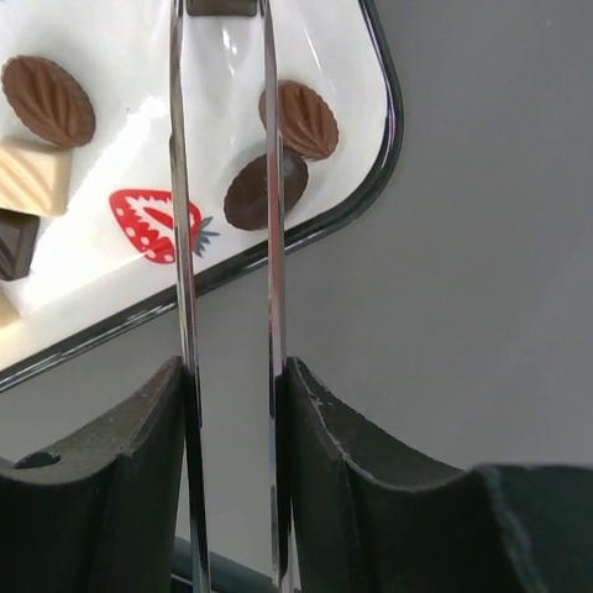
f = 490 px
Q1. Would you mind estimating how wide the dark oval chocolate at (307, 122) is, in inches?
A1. roughly 0.9 in

